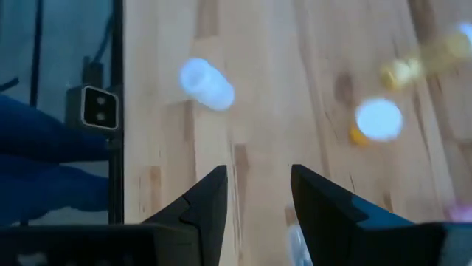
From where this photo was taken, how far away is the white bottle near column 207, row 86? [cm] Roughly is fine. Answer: 20 cm
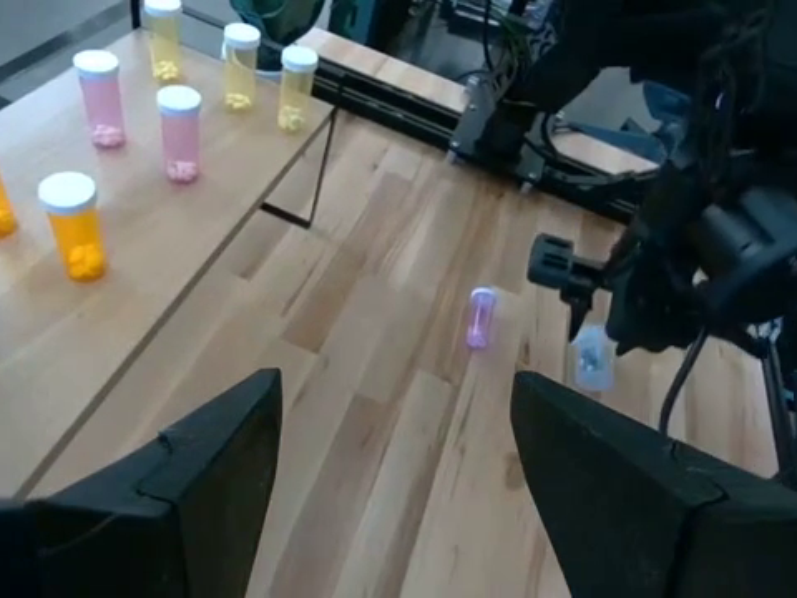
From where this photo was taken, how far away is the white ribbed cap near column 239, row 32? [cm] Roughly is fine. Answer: 41 cm
